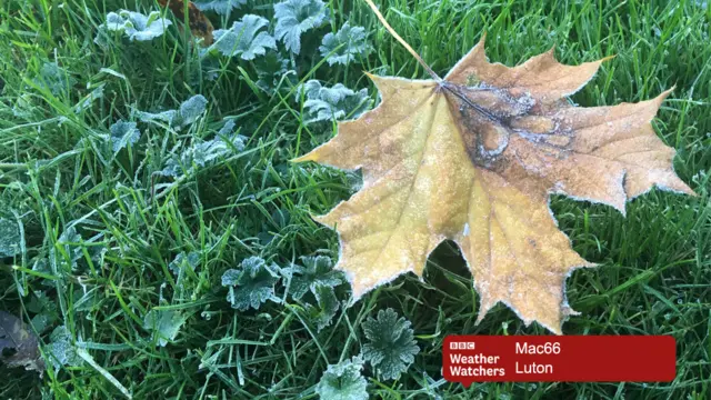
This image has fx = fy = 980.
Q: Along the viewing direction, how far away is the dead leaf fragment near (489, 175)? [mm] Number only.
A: 370
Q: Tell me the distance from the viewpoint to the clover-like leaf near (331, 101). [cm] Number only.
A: 43.2
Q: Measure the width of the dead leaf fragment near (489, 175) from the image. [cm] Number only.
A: 13.6
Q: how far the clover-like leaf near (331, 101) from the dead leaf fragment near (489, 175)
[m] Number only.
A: 0.093
